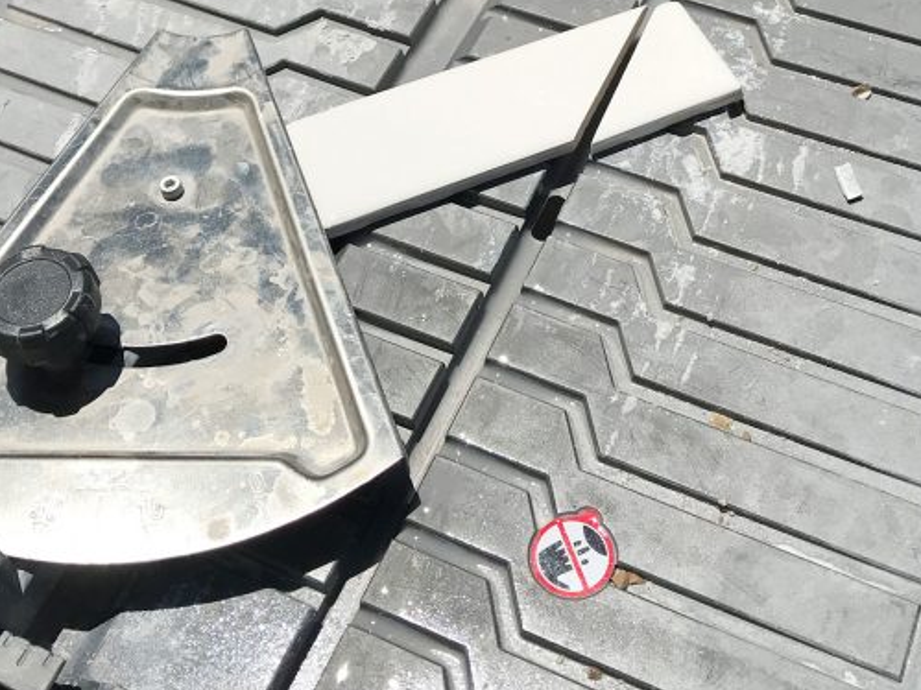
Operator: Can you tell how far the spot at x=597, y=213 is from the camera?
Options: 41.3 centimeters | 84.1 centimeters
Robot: 84.1 centimeters
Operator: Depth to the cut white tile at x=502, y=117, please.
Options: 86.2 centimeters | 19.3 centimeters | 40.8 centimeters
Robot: 86.2 centimeters
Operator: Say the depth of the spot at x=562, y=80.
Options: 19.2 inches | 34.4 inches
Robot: 34.4 inches
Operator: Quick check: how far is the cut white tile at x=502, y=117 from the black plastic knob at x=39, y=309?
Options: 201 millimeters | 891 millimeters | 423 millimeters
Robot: 201 millimeters
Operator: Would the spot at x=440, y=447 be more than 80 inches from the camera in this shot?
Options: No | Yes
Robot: No
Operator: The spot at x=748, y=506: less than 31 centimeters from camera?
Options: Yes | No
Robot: No
